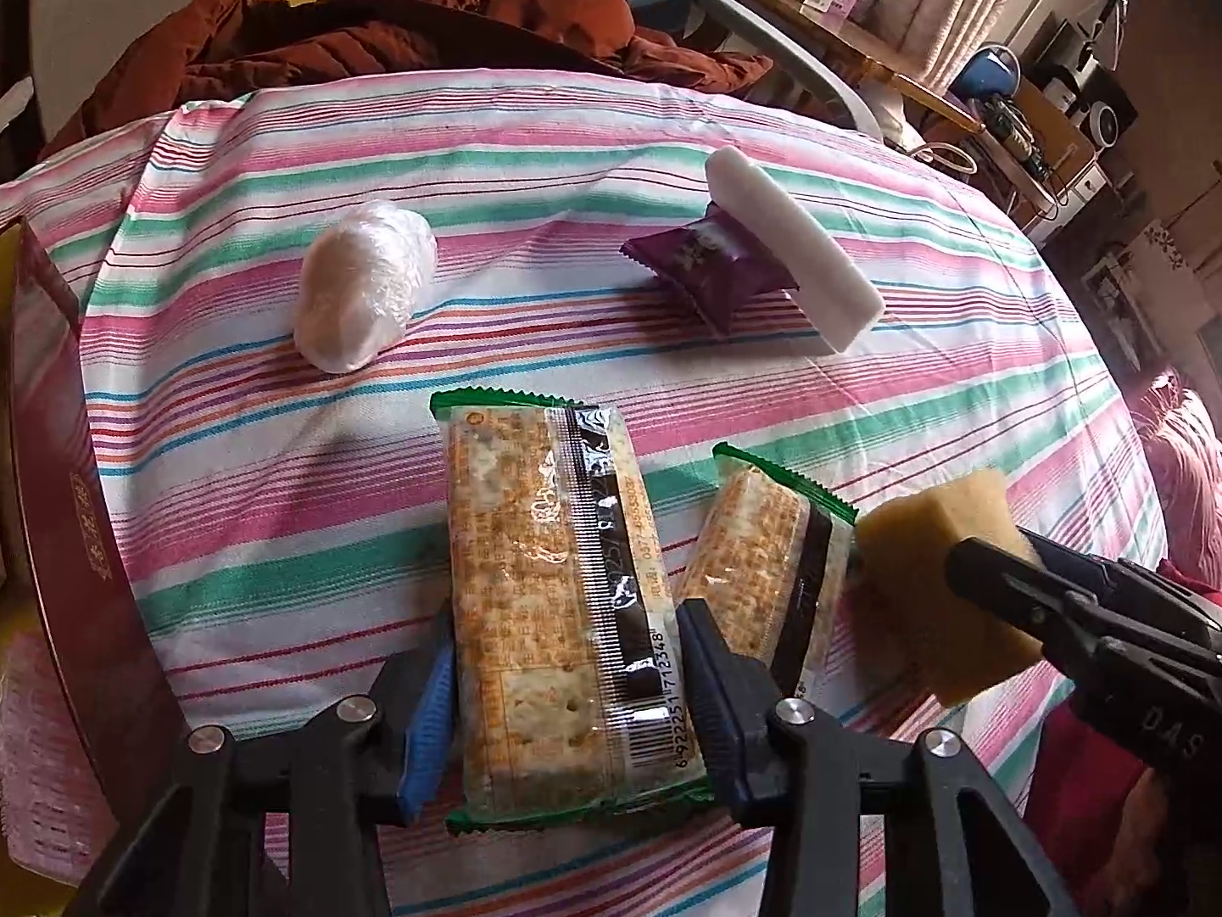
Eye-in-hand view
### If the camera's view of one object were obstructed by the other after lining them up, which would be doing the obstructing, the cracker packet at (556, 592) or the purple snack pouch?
the cracker packet

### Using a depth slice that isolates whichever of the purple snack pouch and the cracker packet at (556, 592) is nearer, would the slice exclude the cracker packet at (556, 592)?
no

